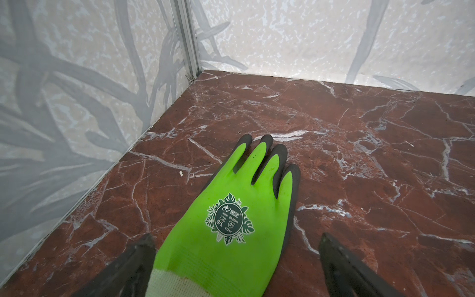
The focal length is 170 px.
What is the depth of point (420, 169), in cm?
21.1
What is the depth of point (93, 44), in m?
0.242
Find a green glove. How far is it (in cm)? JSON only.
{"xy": [221, 249], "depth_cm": 14.8}
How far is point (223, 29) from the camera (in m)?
0.393
